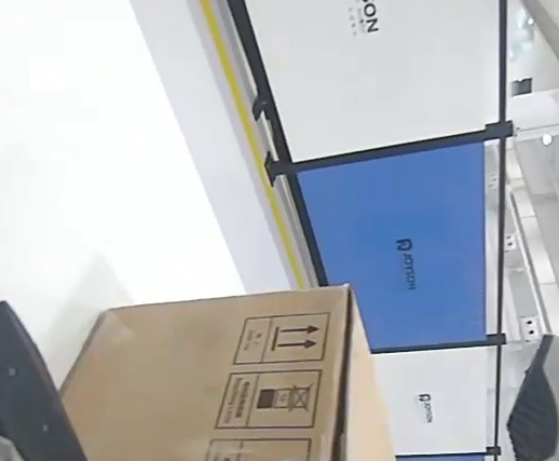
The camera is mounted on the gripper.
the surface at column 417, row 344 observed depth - 324.3 cm
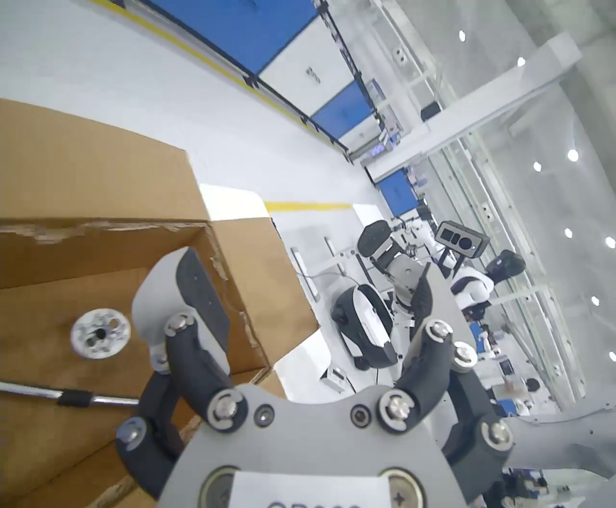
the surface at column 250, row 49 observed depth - 220.1 cm
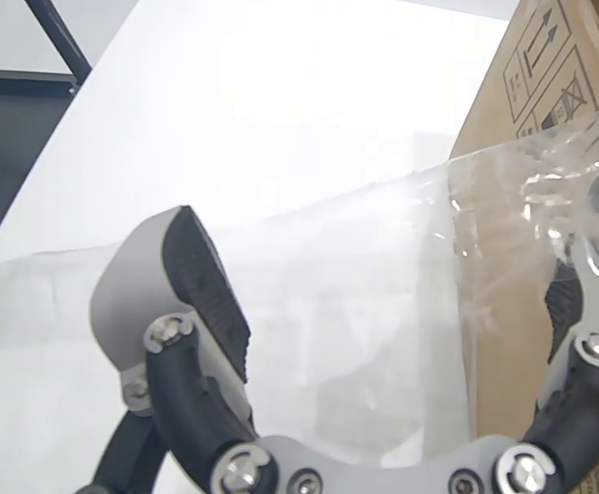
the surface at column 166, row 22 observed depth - 34.0 cm
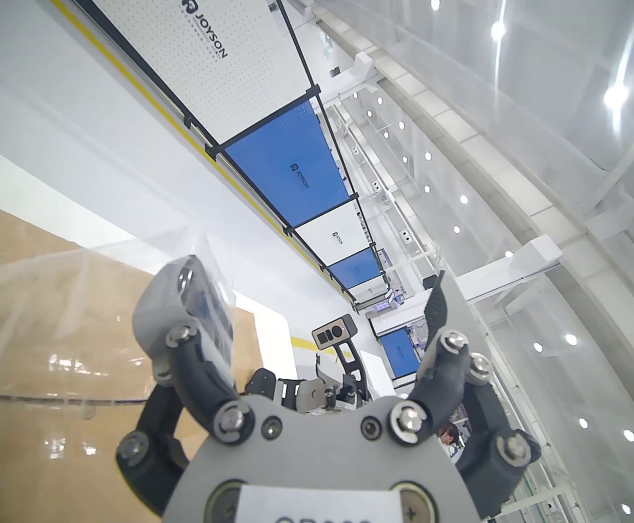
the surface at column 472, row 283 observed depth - 451.5 cm
